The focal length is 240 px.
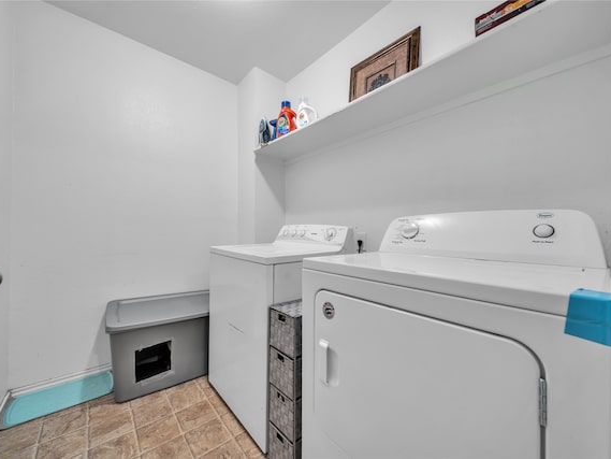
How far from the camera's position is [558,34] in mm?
863

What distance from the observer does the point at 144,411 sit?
4.43 feet

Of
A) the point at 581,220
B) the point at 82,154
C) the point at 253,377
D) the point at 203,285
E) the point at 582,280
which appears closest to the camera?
the point at 582,280

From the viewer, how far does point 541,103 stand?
102 cm

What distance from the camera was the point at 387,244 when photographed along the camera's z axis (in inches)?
45.2

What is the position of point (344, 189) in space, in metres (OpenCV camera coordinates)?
(0.27, -0.28, 1.74)

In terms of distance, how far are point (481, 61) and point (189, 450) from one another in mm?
2103

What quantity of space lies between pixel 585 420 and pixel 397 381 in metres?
0.32

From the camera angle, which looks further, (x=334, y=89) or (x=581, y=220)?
(x=334, y=89)

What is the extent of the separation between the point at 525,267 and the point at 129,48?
262 centimetres

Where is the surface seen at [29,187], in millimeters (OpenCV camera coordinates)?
(-1670, -254, 1396)

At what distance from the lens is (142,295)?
5.79 ft

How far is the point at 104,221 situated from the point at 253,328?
4.45 feet

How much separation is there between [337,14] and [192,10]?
0.92 meters

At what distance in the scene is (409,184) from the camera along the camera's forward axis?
1406mm

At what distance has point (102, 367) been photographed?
64.1 inches

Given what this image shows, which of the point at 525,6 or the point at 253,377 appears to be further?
the point at 253,377

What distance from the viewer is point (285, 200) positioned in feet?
7.41

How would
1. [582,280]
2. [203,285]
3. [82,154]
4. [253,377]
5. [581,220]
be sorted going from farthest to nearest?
[203,285], [82,154], [253,377], [581,220], [582,280]

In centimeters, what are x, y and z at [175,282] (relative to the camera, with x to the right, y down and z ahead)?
(-105, 42, 191)

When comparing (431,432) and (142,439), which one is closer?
(431,432)

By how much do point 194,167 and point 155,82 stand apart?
0.68 meters

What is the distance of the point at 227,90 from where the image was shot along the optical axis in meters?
2.22
